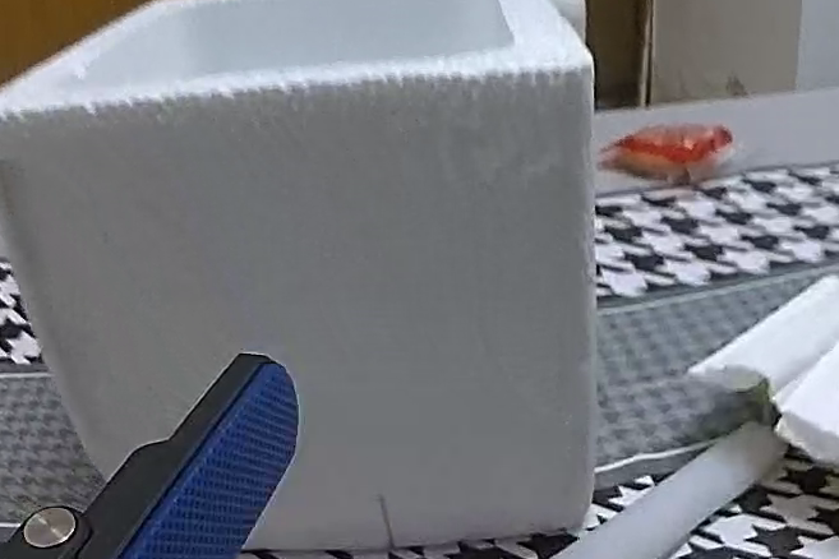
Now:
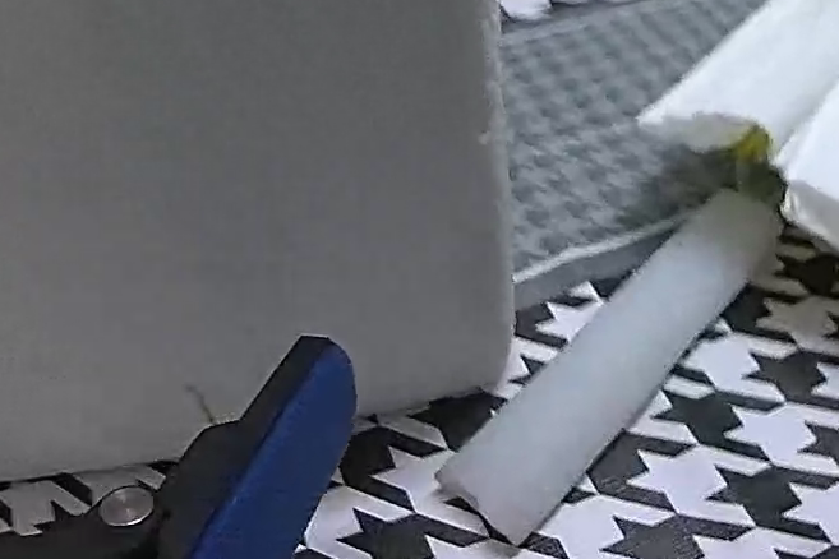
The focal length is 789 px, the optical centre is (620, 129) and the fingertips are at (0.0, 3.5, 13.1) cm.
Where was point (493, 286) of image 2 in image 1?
[579, 463]
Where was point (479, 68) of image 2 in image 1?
[581, 312]
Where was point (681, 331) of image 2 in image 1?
[705, 506]
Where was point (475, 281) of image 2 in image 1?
[568, 455]
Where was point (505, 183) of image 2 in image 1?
[595, 401]
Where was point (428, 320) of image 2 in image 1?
[535, 477]
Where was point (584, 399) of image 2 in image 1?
[633, 540]
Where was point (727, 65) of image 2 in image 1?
[758, 335]
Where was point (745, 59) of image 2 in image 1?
[771, 331]
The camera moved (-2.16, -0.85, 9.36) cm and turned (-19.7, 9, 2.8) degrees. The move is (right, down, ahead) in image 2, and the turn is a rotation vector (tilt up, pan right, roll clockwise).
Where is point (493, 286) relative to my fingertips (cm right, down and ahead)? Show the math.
Same point in image 1: (579, 463)
Lens distortion: too large to triangulate
Depth by eye ≈ 14.1 cm
Right of the camera = (x − centre x) × depth / focal length = (493 − 620) × 14.1 / 789 = -2.3 cm
Down from the camera = (y − centre y) × depth / focal length = (286 − 129) × 14.1 / 789 = 2.8 cm
From the fingertips = (right, down, depth) − fingertips = (-2.3, 2.8, 14.1) − (0.0, 3.5, 13.1) = (-2.3, -0.7, 1.0) cm
Between the fingers? maybe
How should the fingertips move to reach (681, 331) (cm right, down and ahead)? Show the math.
Same point in image 1: (705, 506)
Lens distortion: too large to triangulate
Depth by eye ≈ 16.7 cm
Right of the camera = (x − centre x) × depth / focal length = (681 − 620) × 16.7 / 789 = 1.3 cm
Down from the camera = (y − centre y) × depth / focal length = (331 − 129) × 16.7 / 789 = 4.3 cm
From the fingertips = (right, down, depth) − fingertips = (1.3, 4.3, 16.7) − (0.0, 3.5, 13.1) = (1.3, 0.8, 3.6) cm
Between the fingers? no
